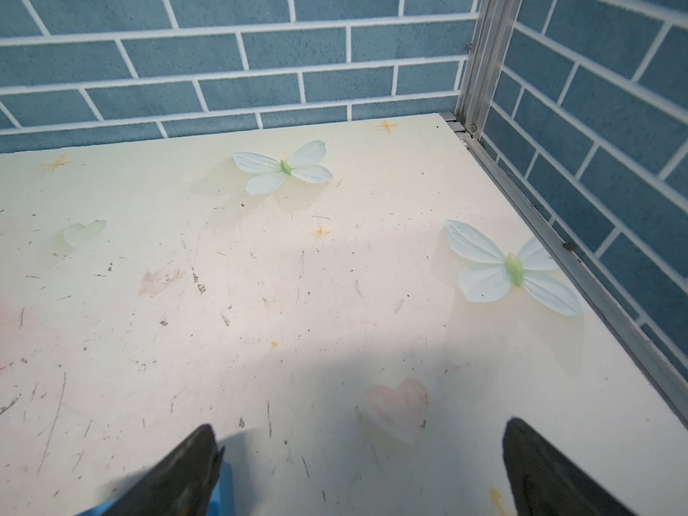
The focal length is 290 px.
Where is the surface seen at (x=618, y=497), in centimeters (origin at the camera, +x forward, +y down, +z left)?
(13.6, 11.1, -13.7)

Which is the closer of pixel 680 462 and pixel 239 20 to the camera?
pixel 680 462

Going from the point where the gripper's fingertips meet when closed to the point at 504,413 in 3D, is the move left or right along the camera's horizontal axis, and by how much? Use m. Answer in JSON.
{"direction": "right", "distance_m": 0.089}

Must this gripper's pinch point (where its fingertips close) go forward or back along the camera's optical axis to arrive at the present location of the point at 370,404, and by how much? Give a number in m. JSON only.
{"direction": "forward", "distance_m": 0.073}

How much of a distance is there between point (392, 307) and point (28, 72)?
0.470 metres

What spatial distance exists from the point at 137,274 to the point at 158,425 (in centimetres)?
11.9

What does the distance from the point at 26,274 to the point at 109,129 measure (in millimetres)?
232

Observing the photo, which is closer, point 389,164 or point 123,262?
point 123,262

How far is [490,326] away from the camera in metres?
0.198

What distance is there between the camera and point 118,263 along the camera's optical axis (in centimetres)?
24.4

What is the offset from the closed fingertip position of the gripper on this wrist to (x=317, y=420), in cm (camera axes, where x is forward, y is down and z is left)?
(6.9, 3.3, 1.8)

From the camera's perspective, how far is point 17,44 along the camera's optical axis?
0.325 meters

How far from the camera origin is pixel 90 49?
33.2 centimetres

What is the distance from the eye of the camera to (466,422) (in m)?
0.159

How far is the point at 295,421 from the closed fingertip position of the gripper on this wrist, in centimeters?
8.3

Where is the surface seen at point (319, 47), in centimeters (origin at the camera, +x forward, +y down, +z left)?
(34.8, -23.0, 2.7)

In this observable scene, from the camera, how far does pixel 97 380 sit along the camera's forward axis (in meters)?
0.181

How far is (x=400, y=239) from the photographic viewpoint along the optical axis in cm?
25.3

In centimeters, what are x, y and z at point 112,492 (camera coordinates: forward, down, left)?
(14.4, 10.8, 11.5)

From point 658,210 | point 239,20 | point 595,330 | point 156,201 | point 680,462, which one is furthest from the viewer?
point 239,20

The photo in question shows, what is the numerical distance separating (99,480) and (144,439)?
0.074 feet

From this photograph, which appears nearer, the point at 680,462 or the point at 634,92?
the point at 680,462

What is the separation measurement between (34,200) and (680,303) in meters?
0.581

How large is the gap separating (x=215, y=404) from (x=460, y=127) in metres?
0.410

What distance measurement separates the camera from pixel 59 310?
0.707 feet

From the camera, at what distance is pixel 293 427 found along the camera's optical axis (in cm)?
16.1

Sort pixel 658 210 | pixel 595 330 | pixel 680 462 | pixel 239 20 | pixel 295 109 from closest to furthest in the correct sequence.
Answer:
pixel 680 462 < pixel 595 330 < pixel 658 210 < pixel 239 20 < pixel 295 109
